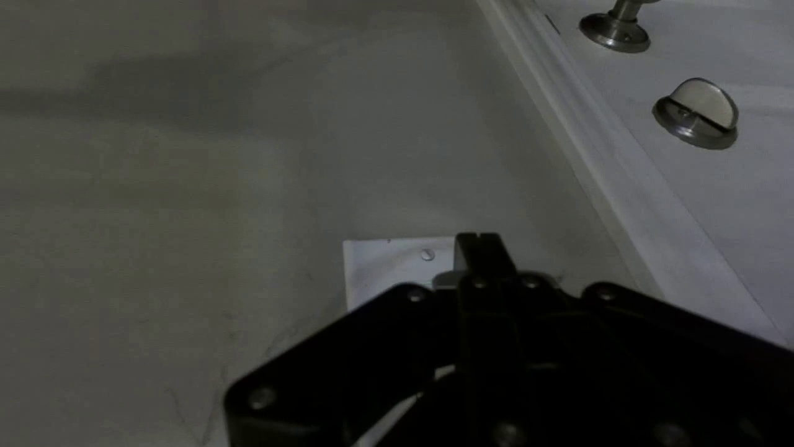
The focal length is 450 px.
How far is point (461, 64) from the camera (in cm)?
35.9
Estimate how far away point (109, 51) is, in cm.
31.2
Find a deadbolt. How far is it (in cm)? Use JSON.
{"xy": [698, 114], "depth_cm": 34.7}
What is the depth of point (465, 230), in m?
0.244
